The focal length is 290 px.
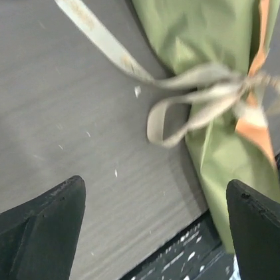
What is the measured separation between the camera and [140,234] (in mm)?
361

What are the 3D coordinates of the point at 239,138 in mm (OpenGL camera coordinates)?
(128, 2, -364)

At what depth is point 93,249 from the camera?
33.8 cm

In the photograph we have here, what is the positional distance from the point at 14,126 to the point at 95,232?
150mm

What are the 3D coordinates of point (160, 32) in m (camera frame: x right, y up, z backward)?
(0.026, 0.131, -0.352)

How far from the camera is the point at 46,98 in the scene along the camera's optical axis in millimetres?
325

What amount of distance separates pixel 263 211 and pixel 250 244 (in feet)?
0.066

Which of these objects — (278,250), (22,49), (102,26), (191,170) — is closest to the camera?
(278,250)

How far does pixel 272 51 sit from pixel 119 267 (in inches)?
15.93

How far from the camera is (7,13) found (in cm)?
31.4

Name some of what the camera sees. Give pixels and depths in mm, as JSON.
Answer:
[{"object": "ribbon", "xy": [203, 95], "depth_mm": 338}]

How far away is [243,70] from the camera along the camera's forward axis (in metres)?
0.343

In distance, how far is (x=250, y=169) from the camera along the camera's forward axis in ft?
1.203

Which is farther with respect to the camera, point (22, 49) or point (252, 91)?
point (252, 91)

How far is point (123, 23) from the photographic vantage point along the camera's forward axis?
0.364 meters

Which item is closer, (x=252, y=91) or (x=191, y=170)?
(x=252, y=91)

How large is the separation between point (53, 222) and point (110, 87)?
0.870 ft

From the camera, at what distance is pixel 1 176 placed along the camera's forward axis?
305 millimetres
